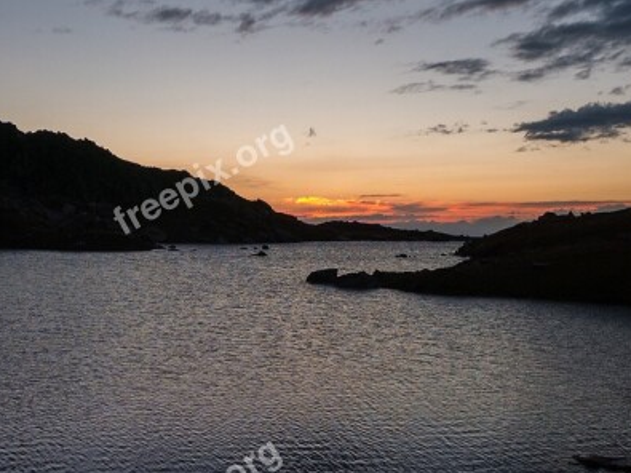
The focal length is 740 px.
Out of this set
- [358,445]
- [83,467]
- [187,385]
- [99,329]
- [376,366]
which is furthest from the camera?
[99,329]

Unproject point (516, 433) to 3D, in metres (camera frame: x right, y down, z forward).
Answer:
(10.43, 10.39, 40.40)

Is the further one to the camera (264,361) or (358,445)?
(264,361)

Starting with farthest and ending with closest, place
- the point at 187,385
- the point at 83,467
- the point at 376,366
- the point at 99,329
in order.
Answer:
1. the point at 99,329
2. the point at 376,366
3. the point at 187,385
4. the point at 83,467

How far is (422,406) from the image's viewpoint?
45.7 metres

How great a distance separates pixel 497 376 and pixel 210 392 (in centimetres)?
2161

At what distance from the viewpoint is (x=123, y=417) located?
39850 mm

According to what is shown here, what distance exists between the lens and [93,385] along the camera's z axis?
47868mm

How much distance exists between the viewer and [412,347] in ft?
229

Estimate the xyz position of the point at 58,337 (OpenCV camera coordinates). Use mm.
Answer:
(-24556, 9771, 68864)

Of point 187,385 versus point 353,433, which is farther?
point 187,385

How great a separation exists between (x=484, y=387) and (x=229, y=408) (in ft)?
60.7

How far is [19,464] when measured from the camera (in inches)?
1227

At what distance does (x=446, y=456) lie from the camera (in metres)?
35.9

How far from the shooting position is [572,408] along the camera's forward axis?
4698 centimetres

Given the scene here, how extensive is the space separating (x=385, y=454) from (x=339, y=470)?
11.1 ft

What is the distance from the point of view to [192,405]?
144 ft

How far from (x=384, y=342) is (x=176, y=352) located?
20613 mm

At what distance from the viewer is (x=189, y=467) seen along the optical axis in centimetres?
3229

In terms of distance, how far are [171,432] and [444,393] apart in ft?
65.0

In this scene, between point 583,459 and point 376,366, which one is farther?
point 376,366

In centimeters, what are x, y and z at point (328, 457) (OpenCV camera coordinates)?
(52, 1032, 3487)

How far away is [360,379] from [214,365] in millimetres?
11677
